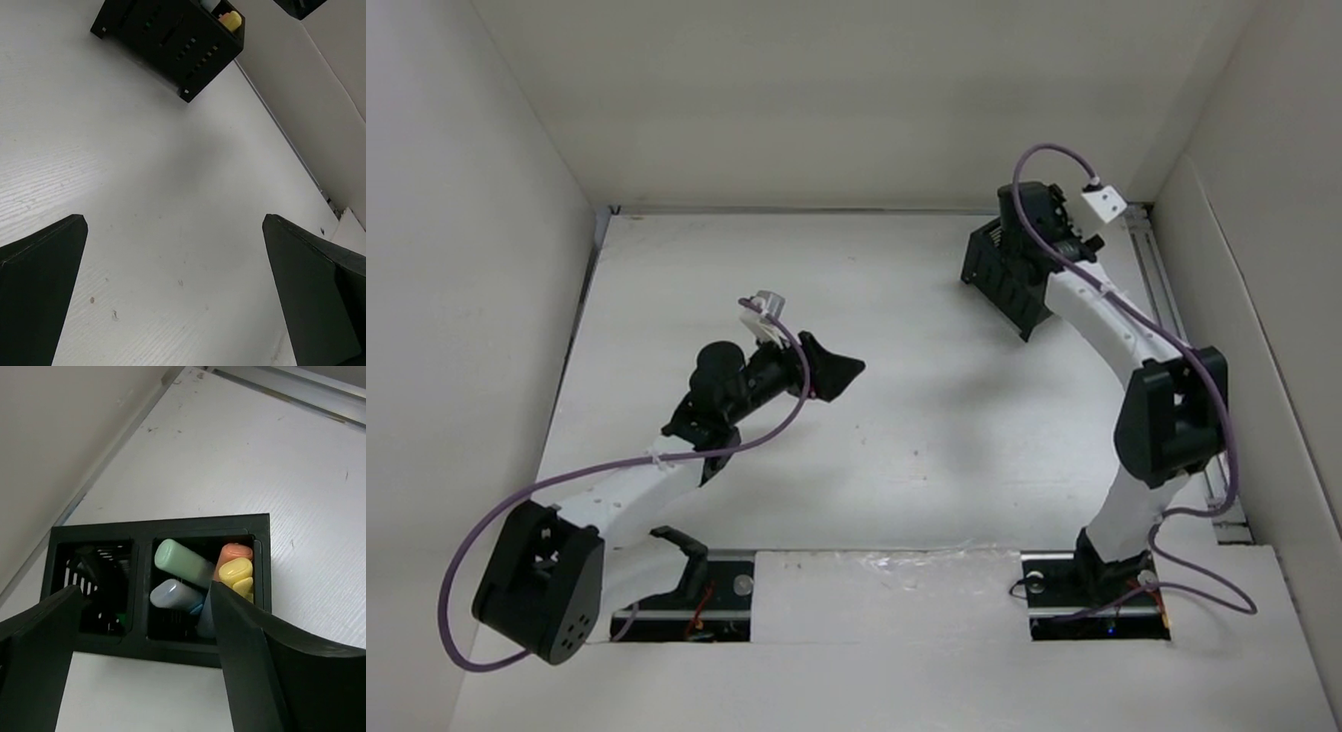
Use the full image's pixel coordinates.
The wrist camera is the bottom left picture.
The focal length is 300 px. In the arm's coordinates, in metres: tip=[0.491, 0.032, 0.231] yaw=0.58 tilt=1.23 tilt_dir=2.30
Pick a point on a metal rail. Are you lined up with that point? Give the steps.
Metal rail: at (307, 397)
Where the gripper would land if it went straight down: (198, 613)
Error right in the image ≈ 0.126 m
Error up in the image ≈ 0.264 m
Image right, in the arm's axes = (cos(yaw), sin(yaw)) = (cos(0.58), sin(0.58)) = (0.836, 0.548)
Image up, in the arm's axes = (-sin(yaw), cos(yaw)) = (-0.548, 0.836)
Move = error right × image right + error up × image up = 0.126 × (0.836, 0.548) + 0.264 × (-0.548, 0.836) = (-0.039, 0.290) m
Target = tip + move = (0.491, 0.032) + (-0.039, 0.290) = (0.452, 0.322) m
Distance to move = √((-0.039)² + 0.290²) = 0.293 m
Lined up (within 0.02 m)? 0.293 ≥ 0.02, so no
